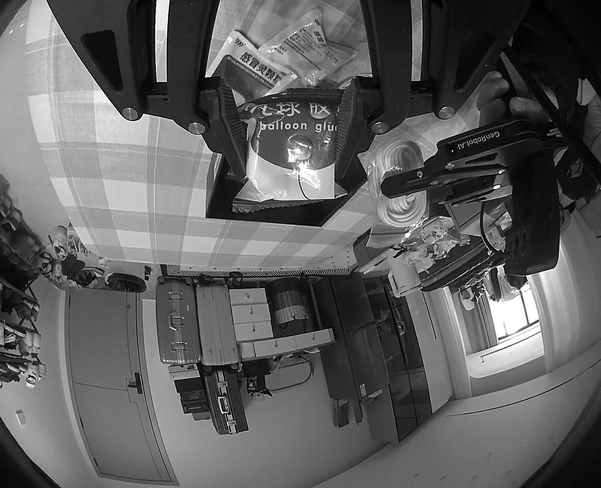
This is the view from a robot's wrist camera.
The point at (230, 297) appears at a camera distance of one hundred ninety centimetres.
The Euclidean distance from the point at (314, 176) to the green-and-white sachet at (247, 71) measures fifteen centimetres.
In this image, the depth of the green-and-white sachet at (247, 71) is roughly eighteen centimetres.
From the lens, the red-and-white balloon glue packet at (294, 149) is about ten centimetres away.
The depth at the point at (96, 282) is one hundred fifty-three centimetres.
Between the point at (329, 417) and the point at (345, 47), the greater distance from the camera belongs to the point at (329, 417).
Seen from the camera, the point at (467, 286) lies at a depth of three hundred six centimetres.
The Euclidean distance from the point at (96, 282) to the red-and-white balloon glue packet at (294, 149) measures two hundred thirty-five centimetres.
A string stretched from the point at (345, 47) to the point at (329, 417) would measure two hundred ninety-six centimetres.
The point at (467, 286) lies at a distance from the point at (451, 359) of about one hundred thirty-two centimetres.
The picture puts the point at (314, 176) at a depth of eleven centimetres.
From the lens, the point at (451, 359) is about two hundred forty-nine centimetres away.
